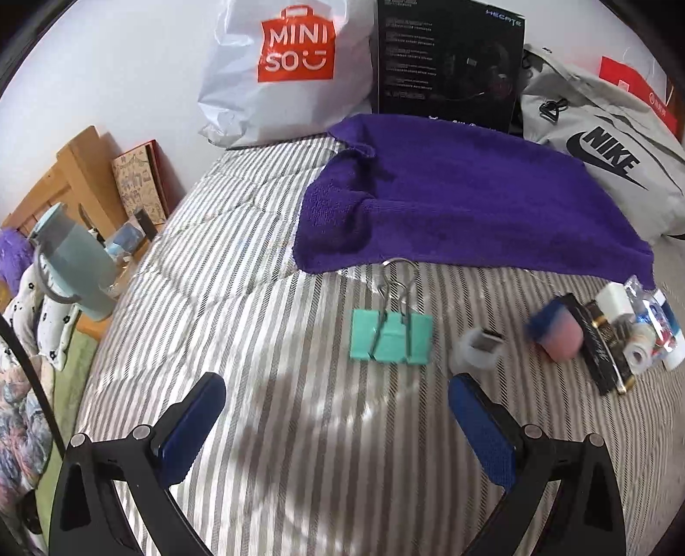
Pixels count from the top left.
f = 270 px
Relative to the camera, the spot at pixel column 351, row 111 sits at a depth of 307 mm.
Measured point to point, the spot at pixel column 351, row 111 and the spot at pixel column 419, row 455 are 371 mm apart.
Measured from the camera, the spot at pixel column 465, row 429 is 85 mm away.
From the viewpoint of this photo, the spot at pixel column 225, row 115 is 280 mm away.
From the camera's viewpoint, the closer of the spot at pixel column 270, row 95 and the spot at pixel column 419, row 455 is the spot at pixel column 419, row 455.
